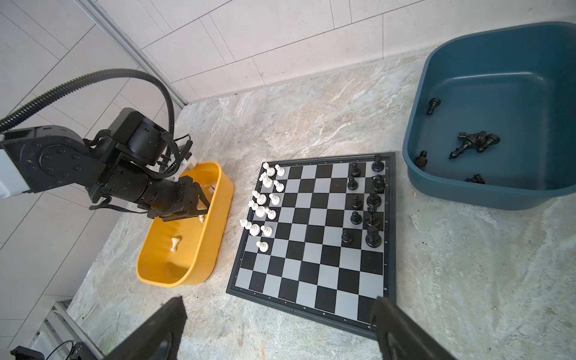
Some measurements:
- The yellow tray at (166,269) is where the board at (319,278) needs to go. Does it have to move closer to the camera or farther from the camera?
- farther
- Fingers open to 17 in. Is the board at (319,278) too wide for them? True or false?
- false
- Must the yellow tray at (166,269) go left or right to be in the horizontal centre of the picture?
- right
